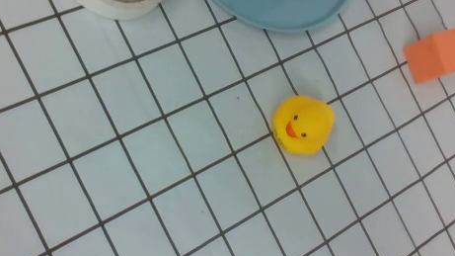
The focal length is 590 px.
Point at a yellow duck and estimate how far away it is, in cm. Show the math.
Location: (301, 123)
Endpoints: (270, 125), (333, 125)
Span in pixels = 333 - 270 = 63 px
True span ≈ 4.7 cm
Depth = focal length × true span / span in pixels = 590 × 4.7 / 63 = 44.0 cm
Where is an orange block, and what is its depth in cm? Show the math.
Location: (437, 55)
Endpoints: (429, 35), (444, 75)
Span in pixels = √((444 - 429)² + (75 - 35)²) = 43 px
True span ≈ 3.7 cm
Depth = focal length × true span / span in pixels = 590 × 3.7 / 43 = 50.8 cm
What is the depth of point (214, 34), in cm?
47.4
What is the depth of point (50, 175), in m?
0.397
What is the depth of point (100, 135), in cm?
41.7
